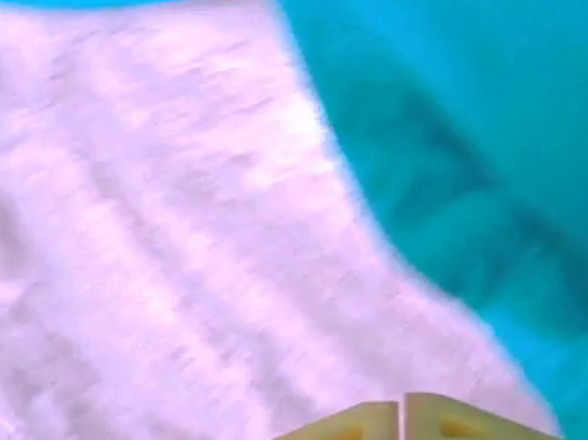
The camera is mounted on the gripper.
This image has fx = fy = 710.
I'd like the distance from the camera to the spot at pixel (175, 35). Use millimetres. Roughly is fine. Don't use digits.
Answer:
one hundred fifty millimetres
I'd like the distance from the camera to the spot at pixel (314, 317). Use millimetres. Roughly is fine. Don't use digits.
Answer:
one hundred fifty-one millimetres
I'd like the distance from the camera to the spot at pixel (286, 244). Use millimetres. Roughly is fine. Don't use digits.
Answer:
one hundred fifty millimetres
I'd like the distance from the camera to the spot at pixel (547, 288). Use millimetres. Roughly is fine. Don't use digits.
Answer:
one hundred thirteen millimetres
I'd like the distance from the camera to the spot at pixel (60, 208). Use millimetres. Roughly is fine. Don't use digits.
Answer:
one hundred ninety-two millimetres
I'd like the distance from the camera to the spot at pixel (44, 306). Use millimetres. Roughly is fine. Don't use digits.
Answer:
two hundred ten millimetres
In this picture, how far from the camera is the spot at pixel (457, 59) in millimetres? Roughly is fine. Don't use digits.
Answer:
one hundred ten millimetres
